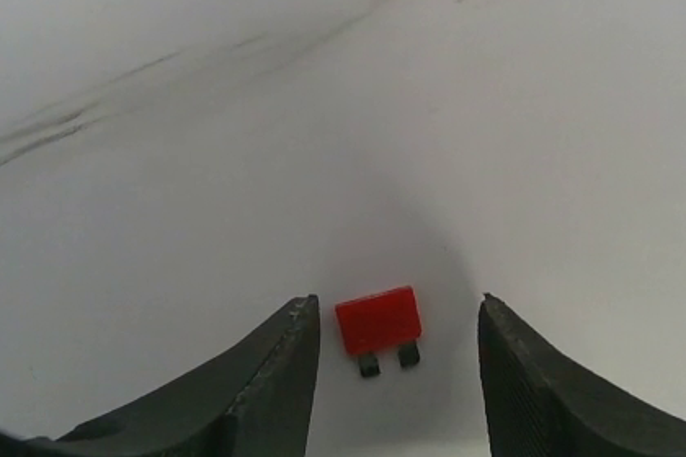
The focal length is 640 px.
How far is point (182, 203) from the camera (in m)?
0.151
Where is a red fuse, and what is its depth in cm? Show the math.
Pixel: (383, 320)
Edges: (343, 343), (420, 323)
Apparent size = sqrt((420 - 343)**2 + (343 - 323)**2) = 80 px
Physical size ~ 1.9 cm
Depth = focal length * physical size / apparent size = 640 * 1.9 / 80 = 15.2 cm
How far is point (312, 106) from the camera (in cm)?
15.5
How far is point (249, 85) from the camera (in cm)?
15.4
